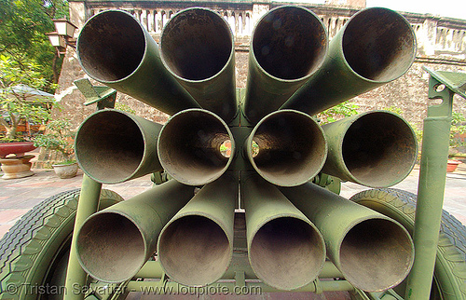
Operator: Say the depth of the metal bracket at pixel (96,94).
Robot: 44.5 cm
Operator: Give the depth of the tube opening at pixel (376,254) relative to the camera.
Robot: 35.0 cm
Operator: Of the spot at pixel (239,254) and the spot at pixel (379,65), which sits deeper in the scene?
Robot: the spot at pixel (239,254)
